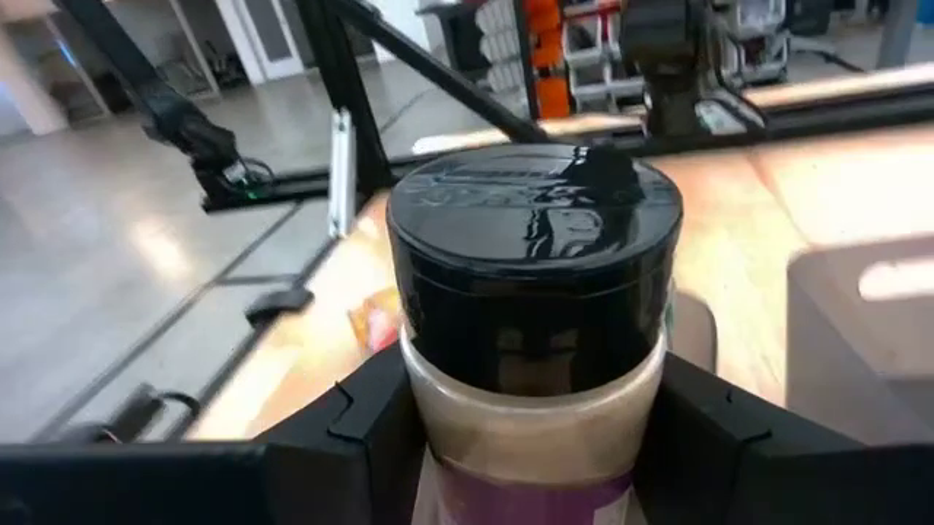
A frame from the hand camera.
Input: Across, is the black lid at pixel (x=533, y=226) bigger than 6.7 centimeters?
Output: No
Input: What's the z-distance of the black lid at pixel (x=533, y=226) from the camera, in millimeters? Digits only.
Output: 66
